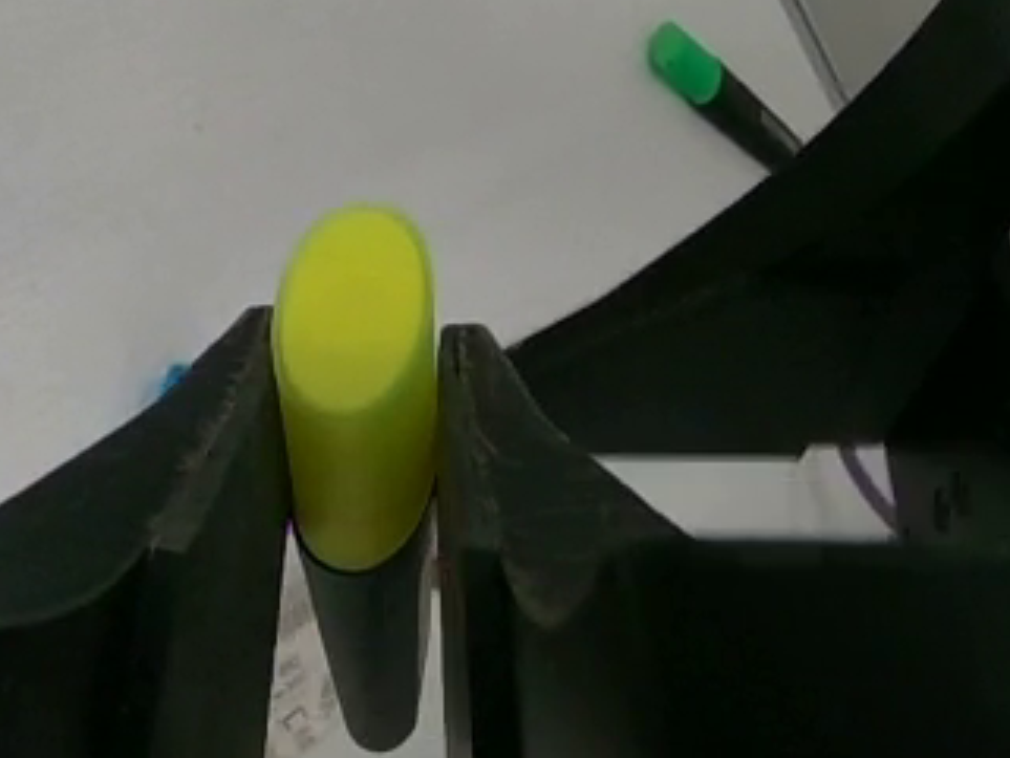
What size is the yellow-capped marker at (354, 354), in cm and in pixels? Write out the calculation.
Physical size ≈ 3.7 cm
Opposite edges: (346, 209), (366, 567)
Size in the image = √((366 - 346)² + (567 - 209)²) = 359 px
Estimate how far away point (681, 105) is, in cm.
55.9
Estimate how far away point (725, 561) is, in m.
0.034
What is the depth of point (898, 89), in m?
0.156
